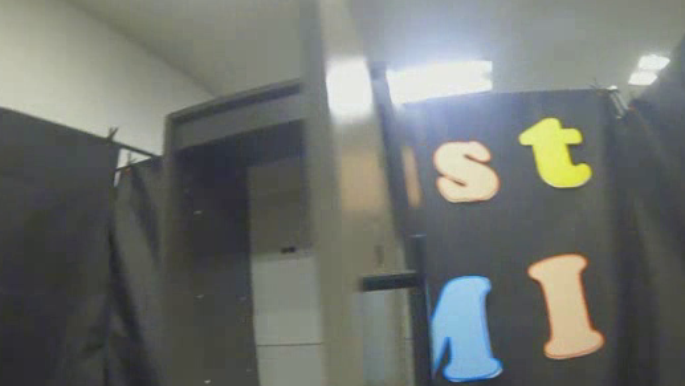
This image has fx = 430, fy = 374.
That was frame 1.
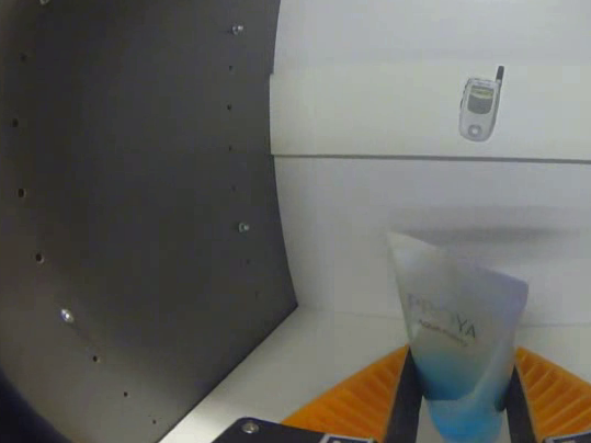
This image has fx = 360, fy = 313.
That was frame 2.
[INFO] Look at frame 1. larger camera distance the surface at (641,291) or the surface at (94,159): The surface at (94,159)
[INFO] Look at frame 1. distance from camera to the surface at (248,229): 908 millimetres
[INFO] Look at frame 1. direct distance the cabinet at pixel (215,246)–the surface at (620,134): 1233 millimetres
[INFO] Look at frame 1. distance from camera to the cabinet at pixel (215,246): 771 millimetres
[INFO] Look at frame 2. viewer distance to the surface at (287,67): 265 millimetres
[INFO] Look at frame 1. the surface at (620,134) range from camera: 1177 millimetres
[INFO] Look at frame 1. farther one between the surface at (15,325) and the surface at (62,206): The surface at (62,206)
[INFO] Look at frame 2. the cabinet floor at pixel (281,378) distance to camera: 237 millimetres
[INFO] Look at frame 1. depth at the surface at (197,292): 683 millimetres
